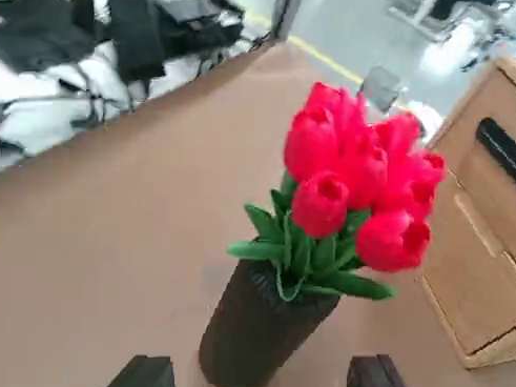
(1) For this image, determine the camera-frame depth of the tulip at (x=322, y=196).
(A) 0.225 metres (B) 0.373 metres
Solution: A
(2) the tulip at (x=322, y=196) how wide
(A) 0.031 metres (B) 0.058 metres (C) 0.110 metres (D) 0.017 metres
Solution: A
